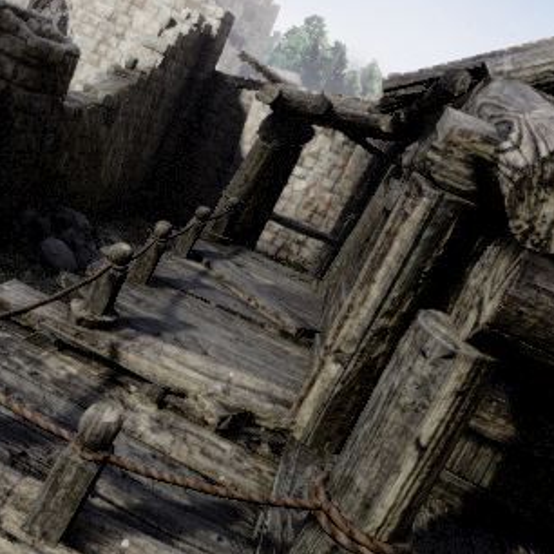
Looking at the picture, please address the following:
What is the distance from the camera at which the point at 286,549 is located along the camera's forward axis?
11.5 ft

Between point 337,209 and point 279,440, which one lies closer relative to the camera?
point 279,440

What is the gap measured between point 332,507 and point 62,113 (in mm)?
12802

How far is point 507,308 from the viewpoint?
7.96ft

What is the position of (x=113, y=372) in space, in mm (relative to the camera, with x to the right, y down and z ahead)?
(-1380, 794, 4788)

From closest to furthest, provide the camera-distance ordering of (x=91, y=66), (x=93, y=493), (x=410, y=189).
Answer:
(x=93, y=493) < (x=410, y=189) < (x=91, y=66)

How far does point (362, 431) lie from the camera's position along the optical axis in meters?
2.74

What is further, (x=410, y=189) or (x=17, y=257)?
(x=17, y=257)

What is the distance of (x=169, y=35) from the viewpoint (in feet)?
58.2

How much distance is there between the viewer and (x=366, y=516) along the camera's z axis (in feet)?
8.59

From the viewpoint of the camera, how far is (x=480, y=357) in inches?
99.4

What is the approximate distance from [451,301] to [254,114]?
58.7 ft

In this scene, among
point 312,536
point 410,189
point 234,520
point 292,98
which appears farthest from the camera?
point 292,98

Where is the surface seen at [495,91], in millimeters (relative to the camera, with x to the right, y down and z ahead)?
(1443, -1238, 3933)

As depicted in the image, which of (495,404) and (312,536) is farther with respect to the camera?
(495,404)

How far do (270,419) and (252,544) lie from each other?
1.24 meters

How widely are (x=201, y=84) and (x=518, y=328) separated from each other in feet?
65.5

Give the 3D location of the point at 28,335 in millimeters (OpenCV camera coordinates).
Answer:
(-2126, 500, 4822)

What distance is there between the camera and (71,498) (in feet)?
8.81

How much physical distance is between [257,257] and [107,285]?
479 cm

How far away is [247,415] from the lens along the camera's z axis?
4.63 meters

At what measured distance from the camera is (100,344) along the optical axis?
15.7ft

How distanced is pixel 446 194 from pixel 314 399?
1846 mm
